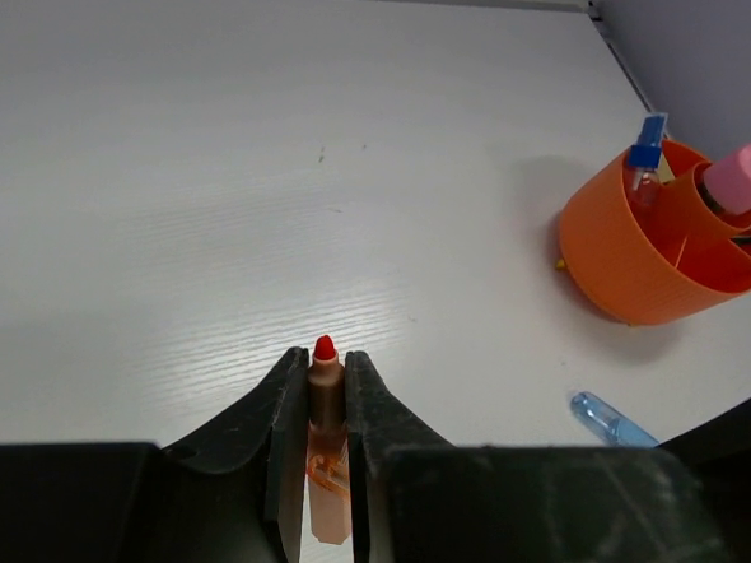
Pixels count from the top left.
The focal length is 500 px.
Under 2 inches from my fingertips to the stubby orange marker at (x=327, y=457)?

Yes

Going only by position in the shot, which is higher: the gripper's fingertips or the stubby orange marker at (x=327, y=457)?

The gripper's fingertips

